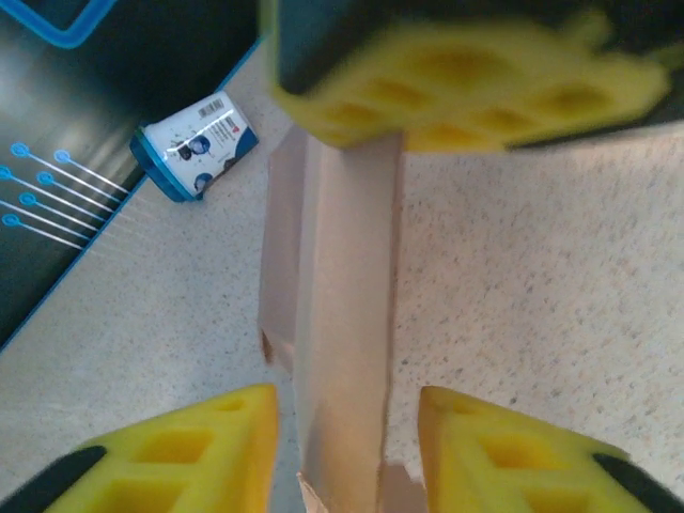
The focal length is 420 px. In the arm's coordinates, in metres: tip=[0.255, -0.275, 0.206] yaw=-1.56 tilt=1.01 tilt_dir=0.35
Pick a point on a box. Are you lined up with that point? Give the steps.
Box: pixel (340, 310)
Where the gripper would land if lowered vertically: (347, 408)
Gap right in the image ≈ 0.007 m
Gap up in the image ≈ 0.017 m
Image right, in the arm's axes = (cos(yaw), sin(yaw)) = (cos(-1.56), sin(-1.56)) = (0.011, -1.000)
Image up, in the arm's axes = (-sin(yaw), cos(yaw)) = (1.000, 0.011)
Move = gap right × image right + gap up × image up = 0.007 × (0.011, -1.000) + 0.017 × (1.000, 0.011) = (0.017, -0.007) m
Target = tip + move = (0.255, -0.275) + (0.017, -0.007) = (0.272, -0.282) m
Distance to move = √(0.017² + (-0.007)²) = 0.018 m
Lined up (within 0.02 m)? 0.018 < 0.02, so yes
